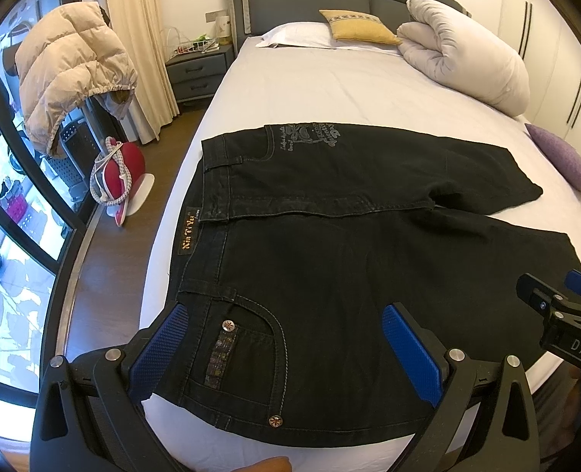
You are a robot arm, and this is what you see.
From where this photo was taken, how far away is the bed at x=330, y=89?
49.2 centimeters

Tell me the distance from the camera to pixel x=291, y=38.
100.9 centimeters

How far from the camera would you say pixel x=116, y=128 is?
111.3 centimeters

So how far is the bed at x=330, y=89 from pixel x=116, y=128?
141.9 centimeters

